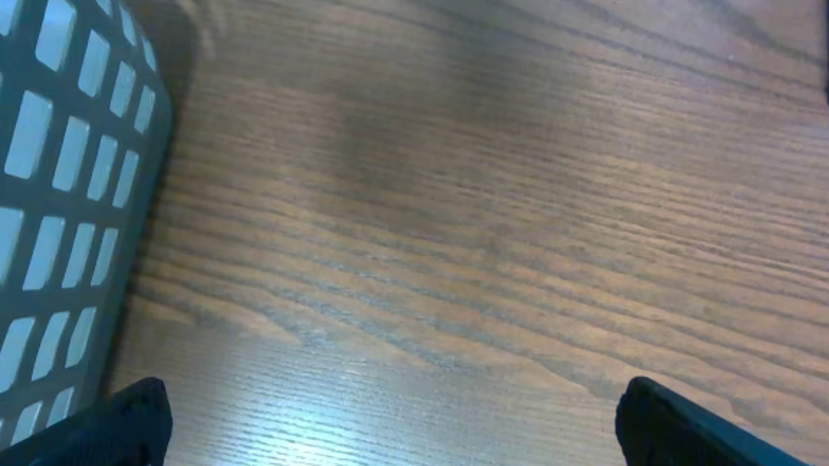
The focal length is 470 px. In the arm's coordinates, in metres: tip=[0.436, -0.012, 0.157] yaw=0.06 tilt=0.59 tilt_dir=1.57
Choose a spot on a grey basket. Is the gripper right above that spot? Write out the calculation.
Grey basket: at (51, 102)
Spot straight below the gripper: (379, 339)
Error right in the image: about -0.108 m
Error up in the image: about 0.083 m
Image right, in the arm's axes = (cos(yaw), sin(yaw)) = (cos(0.06), sin(0.06)) = (0.998, 0.060)
Image up, in the arm's axes = (-sin(yaw), cos(yaw)) = (-0.060, 0.998)
Move = error right * image right + error up * image up = -0.108 * (0.998, 0.060) + 0.083 * (-0.060, 0.998) = (-0.113, 0.076) m
Target = tip + move = (0.436, -0.012) + (-0.113, 0.076) = (0.323, 0.064) m
Length of the move = sqrt((-0.113)^2 + 0.076^2) = 0.136 m
Lined up (within 0.02 m)? 0.136 >= 0.02, so no
